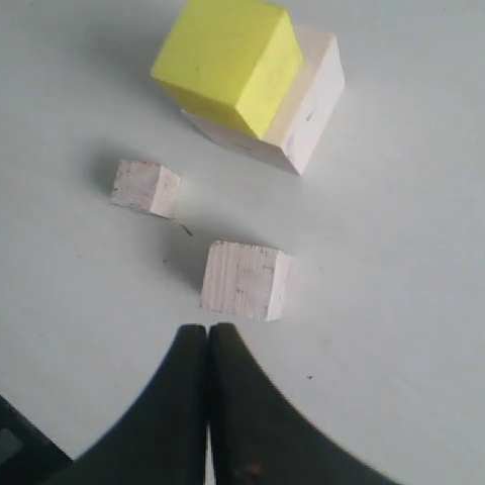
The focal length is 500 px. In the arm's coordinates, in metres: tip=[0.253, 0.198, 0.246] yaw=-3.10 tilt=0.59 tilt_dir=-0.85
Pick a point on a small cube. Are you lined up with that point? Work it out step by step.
Small cube: at (247, 275)
Spot straight below the gripper: (337, 301)
Gap right in the image ~ -0.055 m
Gap up in the image ~ 0.018 m
Image right, in the arm's axes = (cos(yaw), sin(yaw)) = (cos(-3.10), sin(-3.10)) = (-0.999, -0.042)
Image up, in the arm's axes = (-sin(yaw), cos(yaw)) = (0.042, -0.999)
Move = gap right * image right + gap up * image up = -0.055 * (-0.999, -0.042) + 0.018 * (0.042, -0.999) = (0.056, -0.016) m
Target = tip + move = (0.253, 0.198) + (0.056, -0.016) = (0.309, 0.182) m
Distance to move = sqrt(0.056**2 + (-0.016)**2) = 0.058 m
Lined up (within 0.02 m)? 0.058 >= 0.02, so no
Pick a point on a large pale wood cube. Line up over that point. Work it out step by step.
Large pale wood cube: at (287, 146)
Spot straight below the gripper: (337, 301)
Gap right in the image ~ -0.025 m
Gap up in the image ~ 0.105 m
Image right, in the arm's axes = (cos(yaw), sin(yaw)) = (cos(-3.10), sin(-3.10)) = (-0.999, -0.042)
Image up, in the arm's axes = (-sin(yaw), cos(yaw)) = (0.042, -0.999)
Move = gap right * image right + gap up * image up = -0.025 * (-0.999, -0.042) + 0.105 * (0.042, -0.999) = (0.029, -0.104) m
Target = tip + move = (0.253, 0.198) + (0.029, -0.104) = (0.282, 0.094) m
Distance to move = sqrt(0.029**2 + (-0.104)**2) = 0.108 m
Lined up to begin with (within 0.02 m)? 0.108 >= 0.02, so no
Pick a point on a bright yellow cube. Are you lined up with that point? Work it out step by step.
Bright yellow cube: at (228, 63)
Spot straight below the gripper: (337, 301)
Gap right in the image ~ -0.042 m
Gap up in the image ~ 0.135 m
Image right, in the arm's axes = (cos(yaw), sin(yaw)) = (cos(-3.10), sin(-3.10)) = (-0.999, -0.042)
Image up, in the arm's axes = (-sin(yaw), cos(yaw)) = (0.042, -0.999)
Move = gap right * image right + gap up * image up = -0.042 * (-0.999, -0.042) + 0.135 * (0.042, -0.999) = (0.048, -0.133) m
Target = tip + move = (0.253, 0.198) + (0.048, -0.133) = (0.301, 0.065) m
Distance to move = sqrt(0.048**2 + (-0.133)**2) = 0.141 m
Lined up (within 0.02 m)? 0.141 >= 0.02, so no
